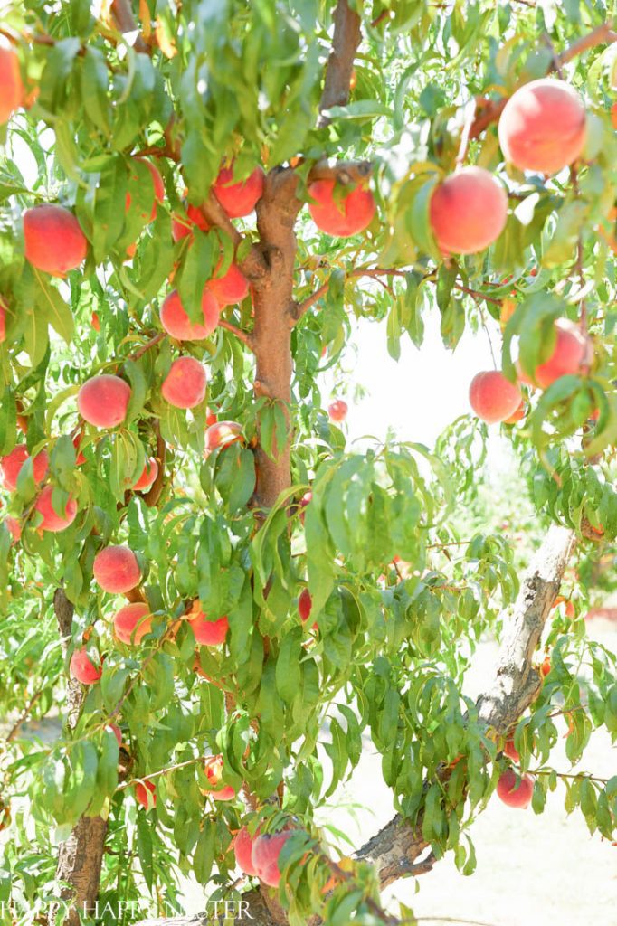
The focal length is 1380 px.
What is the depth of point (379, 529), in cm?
115.0
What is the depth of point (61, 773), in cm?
134.4
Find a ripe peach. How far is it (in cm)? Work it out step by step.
Pixel: (543, 126)
Edges: (527, 169), (558, 80)
Span in pixels = √((558 - 527)² + (169 - 80)²) = 94 px
Actual span ≈ 7.3 cm
Depth = focal length · actual span / span in pixels = 1380 · 7.3 / 94 = 107.2 cm
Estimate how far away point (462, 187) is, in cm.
106.5
